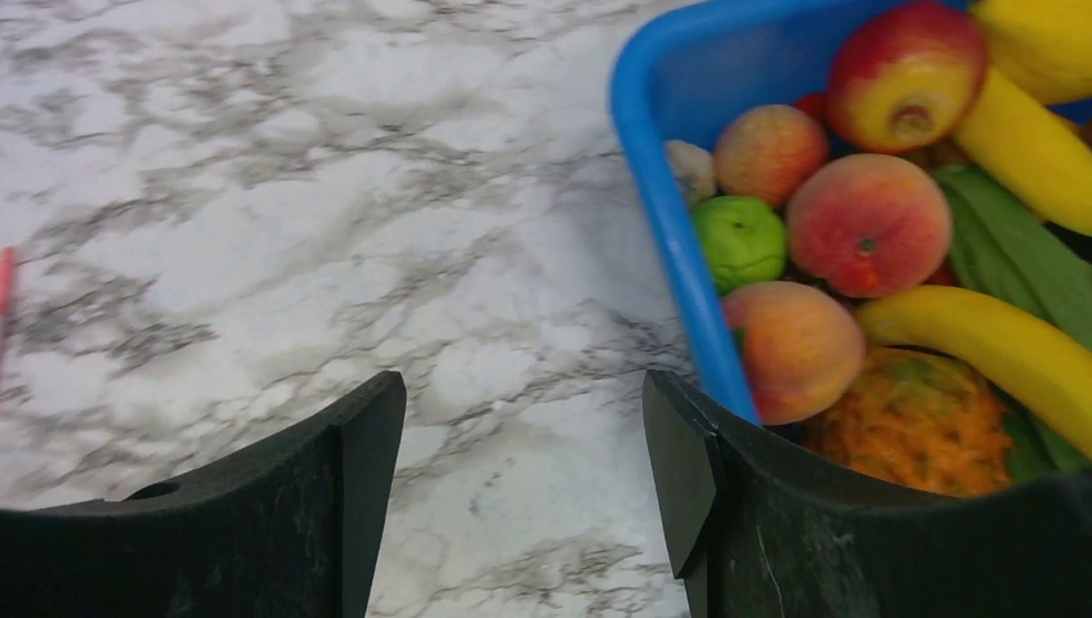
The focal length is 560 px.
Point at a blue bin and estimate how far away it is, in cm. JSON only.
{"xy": [658, 193], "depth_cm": 24.9}
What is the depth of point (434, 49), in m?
0.383
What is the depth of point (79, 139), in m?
0.369
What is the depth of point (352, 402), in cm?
11.5
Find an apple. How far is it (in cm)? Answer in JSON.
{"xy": [909, 71], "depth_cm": 26.2}
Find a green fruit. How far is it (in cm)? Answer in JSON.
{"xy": [739, 237], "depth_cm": 30.5}
